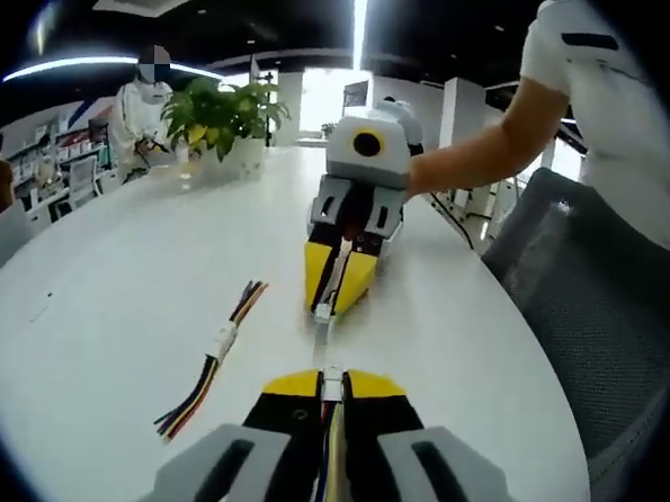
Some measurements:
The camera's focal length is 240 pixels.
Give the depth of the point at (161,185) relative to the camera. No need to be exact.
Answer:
62 cm
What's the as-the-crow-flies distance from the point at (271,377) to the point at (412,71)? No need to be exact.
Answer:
606 cm
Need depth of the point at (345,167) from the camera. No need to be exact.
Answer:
21 cm
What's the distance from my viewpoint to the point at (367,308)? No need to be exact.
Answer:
20 cm
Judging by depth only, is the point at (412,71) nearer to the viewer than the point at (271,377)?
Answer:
No
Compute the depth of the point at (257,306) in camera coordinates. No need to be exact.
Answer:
19 cm
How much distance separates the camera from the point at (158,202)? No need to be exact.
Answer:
45 cm
